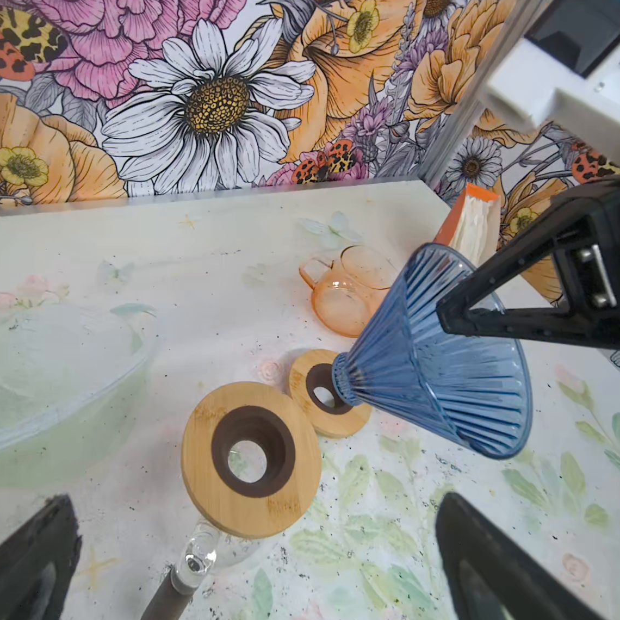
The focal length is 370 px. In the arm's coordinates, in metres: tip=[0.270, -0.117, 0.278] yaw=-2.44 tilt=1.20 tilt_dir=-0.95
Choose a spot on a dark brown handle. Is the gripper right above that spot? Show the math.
Dark brown handle: at (168, 602)
Spot straight below the gripper: (183, 616)
Gap right in the image: about -0.015 m
Gap up in the image: about 0.001 m
Image right, in the arm's axes = (cos(yaw), sin(yaw)) = (cos(-2.44), sin(-2.44)) = (-0.764, -0.645)
Image up, in the arm's axes = (-sin(yaw), cos(yaw)) = (0.645, -0.764)
Move = gap right * image right + gap up * image up = -0.015 * (-0.764, -0.645) + 0.001 * (0.645, -0.764) = (0.012, 0.009) m
Goal = tip + move = (0.270, -0.117) + (0.012, 0.009) = (0.282, -0.108) m
Length of the move = sqrt(0.012^2 + 0.009^2) = 0.015 m
Lined up (within 0.02 m)? 0.015 < 0.02, so yes
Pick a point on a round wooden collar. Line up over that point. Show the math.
Round wooden collar: at (244, 412)
Spot straight below the gripper: (183, 616)
Gap right in the image: about 0.023 m
Gap up in the image: about 0.105 m
Image right, in the arm's axes = (cos(yaw), sin(yaw)) = (cos(-2.44), sin(-2.44)) = (-0.764, -0.645)
Image up, in the arm's axes = (-sin(yaw), cos(yaw)) = (0.645, -0.764)
Move = gap right * image right + gap up * image up = 0.023 * (-0.764, -0.645) + 0.105 * (0.645, -0.764) = (0.050, -0.095) m
Goal = tip + move = (0.270, -0.117) + (0.050, -0.095) = (0.320, -0.212) m
Length of the move = sqrt(0.050^2 + (-0.095)^2) = 0.107 m
Already lined up (within 0.02 m)? 0.107 >= 0.02, so no
